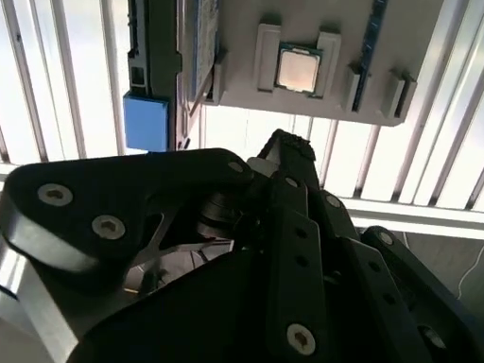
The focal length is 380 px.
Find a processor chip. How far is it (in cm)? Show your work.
Position in the image: (298, 64)
Endpoints: (294, 91), (301, 49)
Apparent span = √((301 − 294)² + (91 − 49)²) = 43 px
Actual span ≈ 3.4 cm
Depth = focal length × actual span ÷ apparent span = 380 × 3.4 ÷ 43 = 30.0 cm
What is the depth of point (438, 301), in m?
0.10
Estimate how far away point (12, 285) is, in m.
0.07
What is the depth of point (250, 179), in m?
0.11
